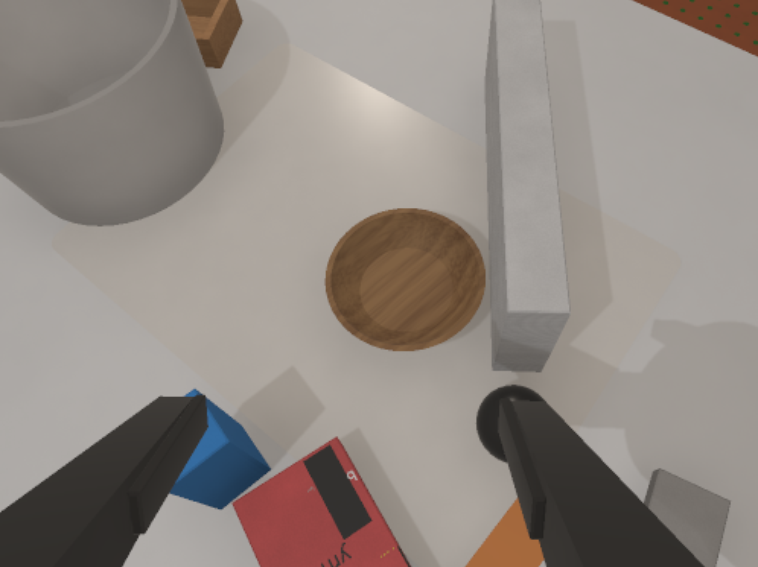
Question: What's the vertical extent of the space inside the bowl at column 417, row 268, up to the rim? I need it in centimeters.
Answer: approx. 1.8 centimetres

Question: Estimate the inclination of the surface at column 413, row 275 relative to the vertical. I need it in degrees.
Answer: approx. 90 degrees

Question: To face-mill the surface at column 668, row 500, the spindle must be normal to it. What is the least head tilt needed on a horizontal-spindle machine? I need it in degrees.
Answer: approx. 90 degrees

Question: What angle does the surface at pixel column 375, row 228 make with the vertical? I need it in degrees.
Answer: approx. 37 degrees

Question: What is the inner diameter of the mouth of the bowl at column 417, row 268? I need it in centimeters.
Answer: approx. 8.8 centimetres

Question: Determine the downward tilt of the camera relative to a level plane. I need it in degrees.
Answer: approx. 63 degrees

